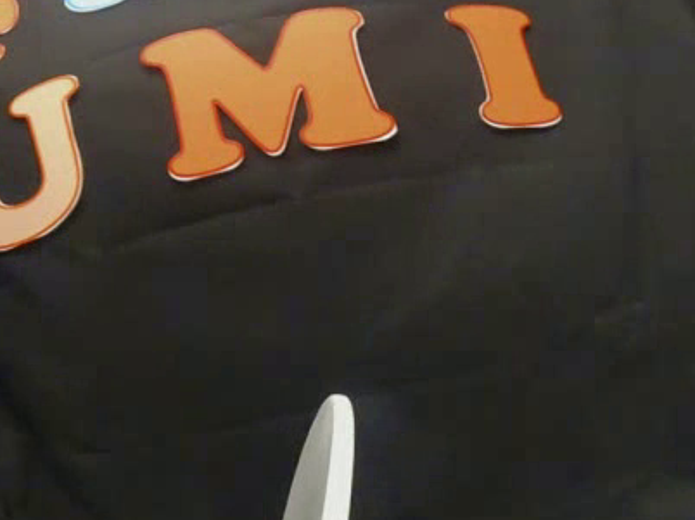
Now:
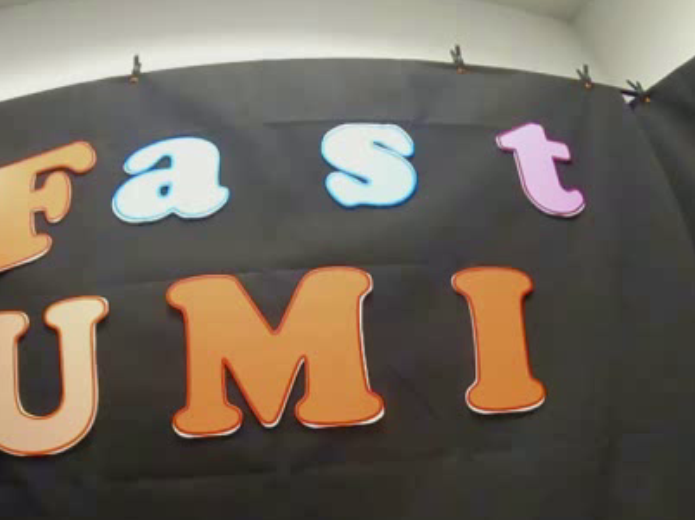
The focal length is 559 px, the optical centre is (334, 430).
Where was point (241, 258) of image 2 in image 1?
[215, 16]
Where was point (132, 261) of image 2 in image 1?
[95, 44]
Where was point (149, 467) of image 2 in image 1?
[149, 222]
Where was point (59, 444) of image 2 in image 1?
[47, 223]
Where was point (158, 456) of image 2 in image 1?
[157, 209]
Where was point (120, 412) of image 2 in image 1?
[107, 173]
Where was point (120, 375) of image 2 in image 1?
[101, 139]
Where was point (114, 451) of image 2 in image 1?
[108, 215]
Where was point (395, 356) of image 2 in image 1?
[398, 80]
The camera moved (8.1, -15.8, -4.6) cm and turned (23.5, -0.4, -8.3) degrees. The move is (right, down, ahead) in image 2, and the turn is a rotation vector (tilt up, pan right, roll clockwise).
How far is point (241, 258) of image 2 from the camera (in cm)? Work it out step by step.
Match in image 1: (215, 16)
Lens distortion: too large to triangulate
Estimated depth ≈ 109.1 cm
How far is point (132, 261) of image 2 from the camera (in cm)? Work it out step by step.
Match in image 1: (95, 44)
Lens distortion: too large to triangulate
Estimated depth ≈ 107.2 cm
